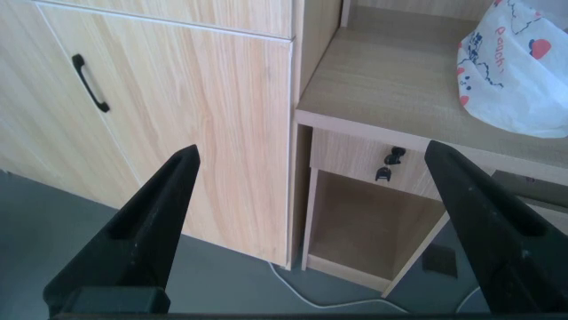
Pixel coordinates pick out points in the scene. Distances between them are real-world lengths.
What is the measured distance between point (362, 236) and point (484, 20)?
66.9 cm

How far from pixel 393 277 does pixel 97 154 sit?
35.32 inches

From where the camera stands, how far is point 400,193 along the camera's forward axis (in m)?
1.022

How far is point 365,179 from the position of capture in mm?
540

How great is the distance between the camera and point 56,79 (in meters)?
0.601

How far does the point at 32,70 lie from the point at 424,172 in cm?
80.5

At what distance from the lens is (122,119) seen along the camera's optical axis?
0.625 m

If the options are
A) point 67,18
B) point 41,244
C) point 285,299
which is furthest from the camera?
point 41,244

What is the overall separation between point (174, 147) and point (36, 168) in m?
0.724

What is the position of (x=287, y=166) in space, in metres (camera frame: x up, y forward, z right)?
(0.006, 0.567, 0.009)

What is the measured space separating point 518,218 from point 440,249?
3.560 ft

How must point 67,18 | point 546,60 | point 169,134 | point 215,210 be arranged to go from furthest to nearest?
1. point 215,210
2. point 169,134
3. point 67,18
4. point 546,60

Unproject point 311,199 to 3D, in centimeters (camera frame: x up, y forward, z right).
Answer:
(-6.8, 66.8, 6.5)

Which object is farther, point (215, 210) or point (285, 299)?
point (285, 299)

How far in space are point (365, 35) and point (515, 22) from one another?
0.900ft

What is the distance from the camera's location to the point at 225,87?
47.3cm

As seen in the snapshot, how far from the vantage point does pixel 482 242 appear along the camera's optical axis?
0.299 ft

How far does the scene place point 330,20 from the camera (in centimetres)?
55.1

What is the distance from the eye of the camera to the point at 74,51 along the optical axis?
52.0 centimetres

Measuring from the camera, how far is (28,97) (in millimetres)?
686

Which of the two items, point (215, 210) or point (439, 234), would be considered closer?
point (215, 210)

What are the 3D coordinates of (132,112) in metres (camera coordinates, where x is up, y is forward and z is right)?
(0.119, 0.596, -0.312)

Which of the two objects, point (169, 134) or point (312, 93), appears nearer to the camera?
point (312, 93)
